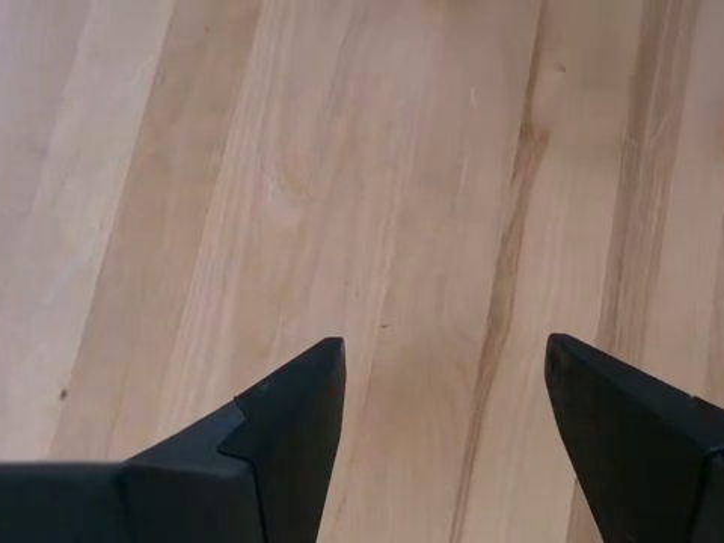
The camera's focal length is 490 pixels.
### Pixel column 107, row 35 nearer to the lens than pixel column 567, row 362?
No.

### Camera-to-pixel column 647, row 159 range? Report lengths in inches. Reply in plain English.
About 8.3 in from the camera.

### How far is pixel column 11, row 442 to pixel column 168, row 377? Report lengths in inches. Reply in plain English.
Best guess: 3.2 in.

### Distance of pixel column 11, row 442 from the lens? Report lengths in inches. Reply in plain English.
It's about 9.4 in away.

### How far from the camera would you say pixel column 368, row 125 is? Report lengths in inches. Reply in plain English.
About 9.2 in from the camera.

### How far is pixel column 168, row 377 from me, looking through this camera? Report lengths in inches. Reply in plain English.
Around 9.1 in.

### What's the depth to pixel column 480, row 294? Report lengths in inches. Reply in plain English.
About 8.4 in from the camera.

